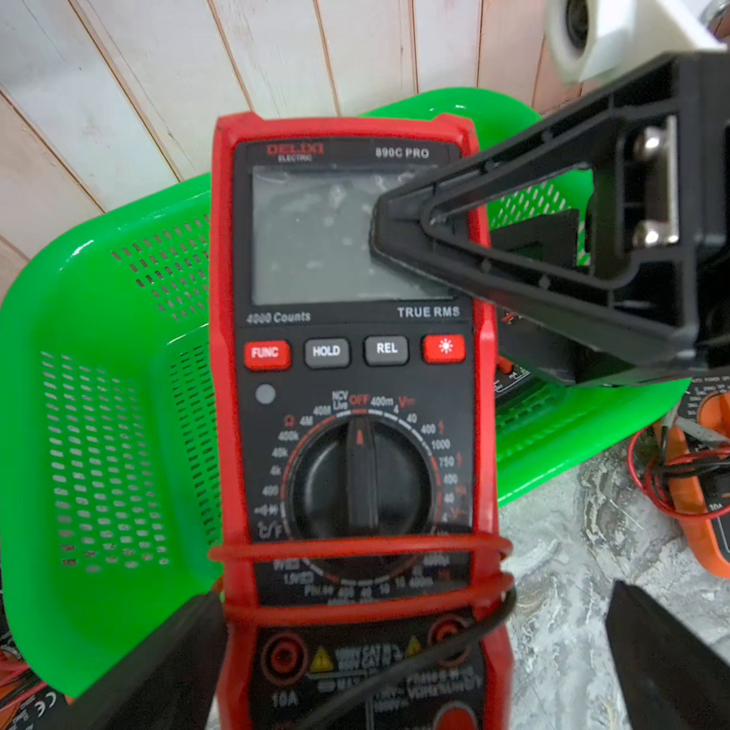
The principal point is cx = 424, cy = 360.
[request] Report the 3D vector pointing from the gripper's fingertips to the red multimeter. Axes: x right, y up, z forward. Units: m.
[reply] [-0.013, 0.011, 0.001]
